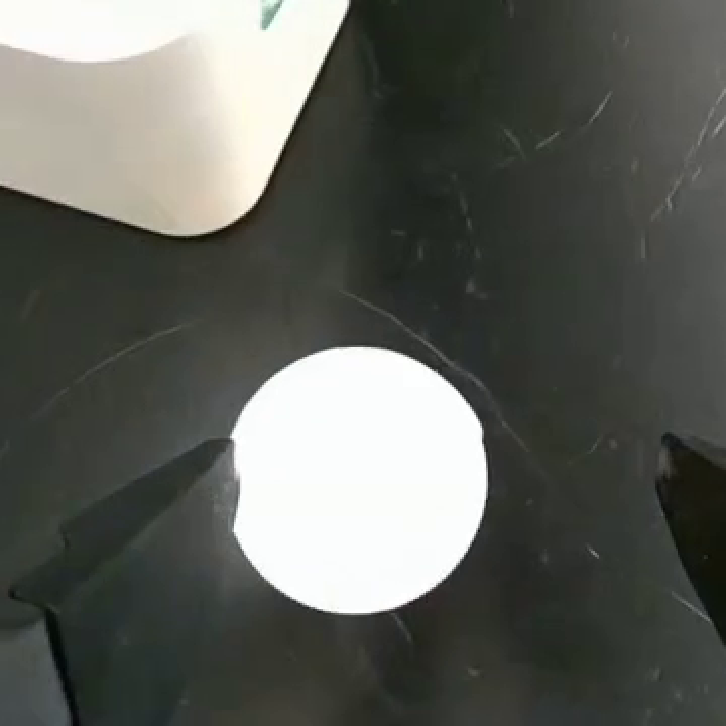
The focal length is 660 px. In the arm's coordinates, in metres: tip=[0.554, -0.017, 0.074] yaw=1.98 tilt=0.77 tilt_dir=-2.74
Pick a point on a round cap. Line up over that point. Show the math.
Round cap: at (359, 478)
Where the gripper would land: (458, 479)
Gap right in the picture ≈ -0.016 m
Gap up in the picture ≈ 0.000 m
Picture right, in the arm's axes = (cos(yaw), sin(yaw)) = (cos(1.98), sin(1.98)) = (-0.398, 0.917)
Picture up, in the arm's axes = (-sin(yaw), cos(yaw)) = (-0.917, -0.398)
Move = gap right × picture right + gap up × picture up = -0.016 × (-0.398, 0.917) + 0.000 × (-0.917, -0.398) = (0.006, -0.015) m
New position = tip + move = (0.554, -0.017) + (0.006, -0.015) = (0.560, -0.032) m
Length of the move = √(0.006² + (-0.015)²) = 0.016 m
Already lined up (within 0.02 m)? 0.016 < 0.02, so yes
